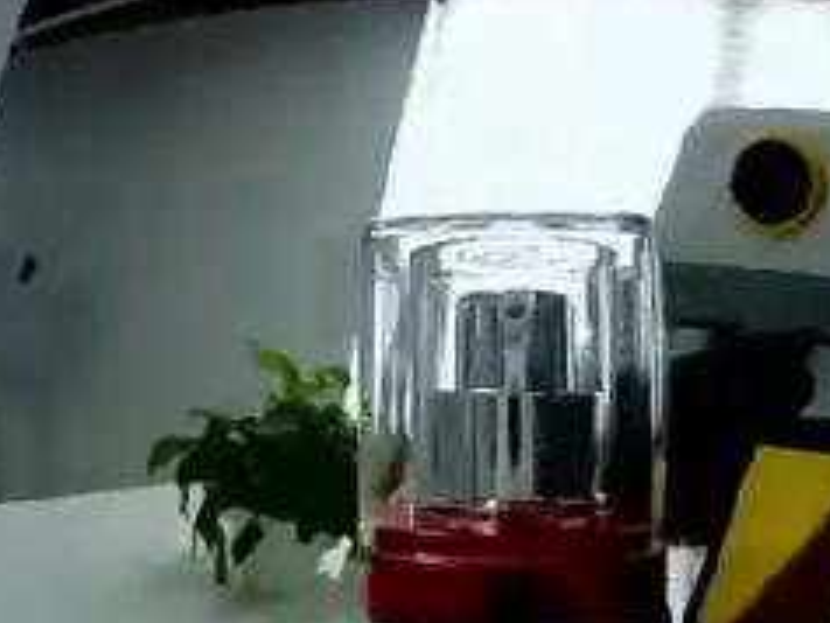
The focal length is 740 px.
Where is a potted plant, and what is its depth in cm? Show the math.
Location: (267, 477)
Endpoints: (216, 413), (345, 537)
Span in pixels = √((345 - 216)² + (537 - 413)²) = 179 px
True span ≈ 25.4 cm
Depth = focal length · true span / span in pixels = 740 · 25.4 / 179 = 105.0 cm
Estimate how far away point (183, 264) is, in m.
2.859
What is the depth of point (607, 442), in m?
0.080
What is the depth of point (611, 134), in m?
2.489
